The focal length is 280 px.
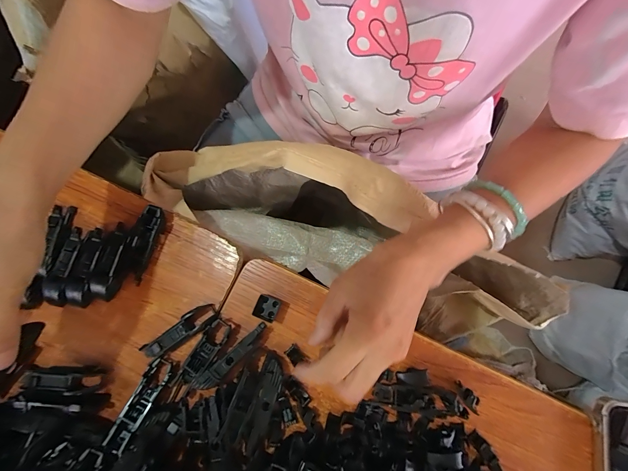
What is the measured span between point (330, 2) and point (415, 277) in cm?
19.8

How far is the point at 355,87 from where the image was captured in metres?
0.25

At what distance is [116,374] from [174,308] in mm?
74

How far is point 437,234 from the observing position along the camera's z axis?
0.21m

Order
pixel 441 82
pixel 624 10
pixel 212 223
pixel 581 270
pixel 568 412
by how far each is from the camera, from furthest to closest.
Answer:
pixel 581 270
pixel 212 223
pixel 568 412
pixel 441 82
pixel 624 10

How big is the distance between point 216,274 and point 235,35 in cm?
35.5

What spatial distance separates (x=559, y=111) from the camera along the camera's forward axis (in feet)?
0.72

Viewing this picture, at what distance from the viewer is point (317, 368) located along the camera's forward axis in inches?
7.37

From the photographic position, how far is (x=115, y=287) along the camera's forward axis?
253 millimetres

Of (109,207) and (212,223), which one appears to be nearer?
(109,207)

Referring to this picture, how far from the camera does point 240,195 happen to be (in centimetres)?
41.4

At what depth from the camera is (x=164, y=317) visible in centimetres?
25.4

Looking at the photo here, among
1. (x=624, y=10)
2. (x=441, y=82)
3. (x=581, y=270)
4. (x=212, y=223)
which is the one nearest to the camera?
(x=624, y=10)

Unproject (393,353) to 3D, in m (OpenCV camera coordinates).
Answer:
(0.050, 0.075, 0.176)

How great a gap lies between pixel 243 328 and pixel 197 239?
0.315 feet

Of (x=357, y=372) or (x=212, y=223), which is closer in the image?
(x=357, y=372)

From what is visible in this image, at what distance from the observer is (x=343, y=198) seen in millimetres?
572

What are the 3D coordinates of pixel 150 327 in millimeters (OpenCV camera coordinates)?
(-148, 84, 252)

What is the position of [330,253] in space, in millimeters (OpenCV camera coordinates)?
(22, 24, 376)

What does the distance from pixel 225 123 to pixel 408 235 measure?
13.21 inches

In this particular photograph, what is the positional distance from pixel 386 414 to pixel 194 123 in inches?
21.53

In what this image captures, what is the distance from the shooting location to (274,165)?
0.28m

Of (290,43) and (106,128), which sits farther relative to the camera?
(290,43)
